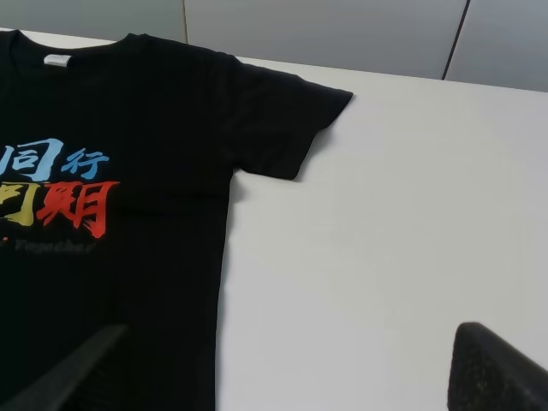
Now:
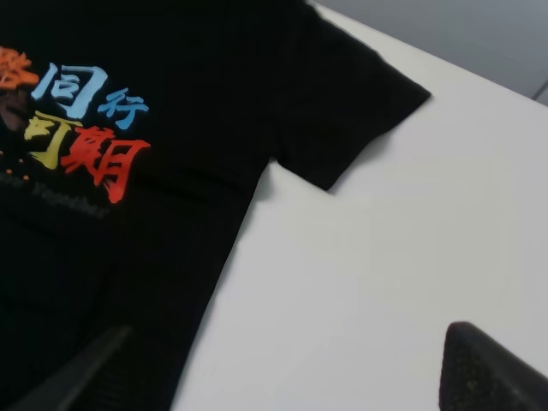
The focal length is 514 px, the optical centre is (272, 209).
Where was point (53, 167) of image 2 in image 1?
[30, 223]
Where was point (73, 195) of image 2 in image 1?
[56, 240]
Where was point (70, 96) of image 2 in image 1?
[32, 166]
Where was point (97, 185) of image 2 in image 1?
[77, 227]
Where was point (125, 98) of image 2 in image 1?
[84, 155]
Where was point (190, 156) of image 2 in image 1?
[160, 183]
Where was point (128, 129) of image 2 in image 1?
[94, 178]
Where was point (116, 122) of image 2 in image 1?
[82, 175]
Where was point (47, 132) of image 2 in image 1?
[18, 193]
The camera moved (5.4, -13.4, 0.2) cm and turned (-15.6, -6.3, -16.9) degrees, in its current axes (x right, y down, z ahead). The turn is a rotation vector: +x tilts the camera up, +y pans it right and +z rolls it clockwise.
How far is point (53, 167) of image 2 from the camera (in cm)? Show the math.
In image 1: (30, 223)
Lens distortion: small
Without the rotation = (30, 223) rotated by (15.6, 6.3, 16.9) degrees = (113, 21)
Shift in y = 21 - 167 = -146 px
Pixels from centre = 21 - 209 = -188 px
Depth = (focal length · move down - pixels from centre · move ahead) / shift = (514 · (-13.4) - (-188) · 0.2) / (-146) = (-6887.6 - (-37.6)) / (-146) = -6850 / (-146) = 46.9 cm
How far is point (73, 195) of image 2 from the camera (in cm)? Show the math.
In image 1: (56, 240)
Lens distortion: small
Without the rotation = (56, 240) rotated by (15.6, 6.3, 16.9) degrees = (134, 45)
Shift in y = 45 - 195 = -150 px
Pixels from centre = 45 - 209 = -164 px
Depth = (focal length · move down - pixels from centre · move ahead) / shift = (514 · (-13.4) - (-164) · 0.2) / (-150) = (-6887.6 - (-32.8)) / (-150) = -6854.8 / (-150) = 45.7 cm
